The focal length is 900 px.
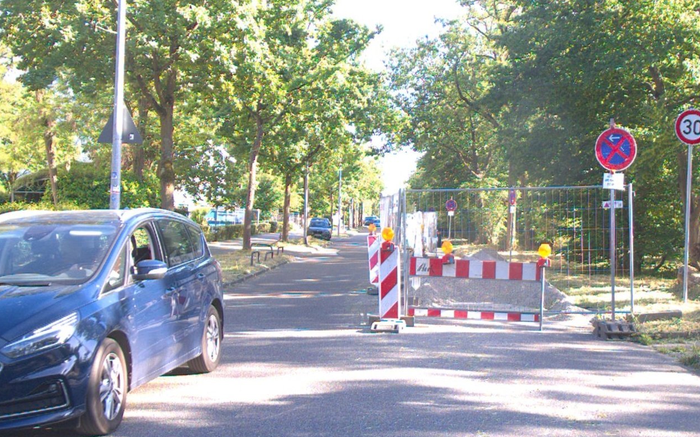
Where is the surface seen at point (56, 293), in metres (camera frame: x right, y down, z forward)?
(-2.24, 0.54, 6.97)

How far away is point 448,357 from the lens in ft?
33.7

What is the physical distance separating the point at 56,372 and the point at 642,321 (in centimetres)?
918

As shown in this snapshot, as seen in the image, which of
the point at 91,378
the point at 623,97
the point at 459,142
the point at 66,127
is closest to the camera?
the point at 91,378

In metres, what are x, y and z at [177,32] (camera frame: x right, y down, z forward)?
(-4.09, -4.23, 21.58)

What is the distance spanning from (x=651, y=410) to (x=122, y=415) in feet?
14.2

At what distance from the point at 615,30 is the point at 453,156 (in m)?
42.3

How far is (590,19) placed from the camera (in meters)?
20.9

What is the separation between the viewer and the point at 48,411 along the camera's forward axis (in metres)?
6.50

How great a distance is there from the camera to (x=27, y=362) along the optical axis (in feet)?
20.9

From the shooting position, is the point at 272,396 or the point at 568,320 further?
the point at 568,320

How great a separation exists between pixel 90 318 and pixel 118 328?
21 cm

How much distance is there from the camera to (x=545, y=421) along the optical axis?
6990 millimetres

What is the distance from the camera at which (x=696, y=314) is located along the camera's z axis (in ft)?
44.2

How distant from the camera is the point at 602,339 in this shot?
40.5 feet

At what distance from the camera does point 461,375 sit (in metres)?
9.05

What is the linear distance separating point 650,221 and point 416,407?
2003 cm

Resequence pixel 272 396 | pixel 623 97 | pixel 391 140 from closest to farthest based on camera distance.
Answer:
pixel 272 396 < pixel 623 97 < pixel 391 140

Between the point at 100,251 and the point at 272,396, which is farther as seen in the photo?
the point at 100,251

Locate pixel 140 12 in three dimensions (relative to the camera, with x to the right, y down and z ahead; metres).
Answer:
(-4.62, -4.35, 20.14)

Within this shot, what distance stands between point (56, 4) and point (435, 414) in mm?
16713

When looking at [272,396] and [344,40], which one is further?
[344,40]

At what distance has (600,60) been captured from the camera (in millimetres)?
19464
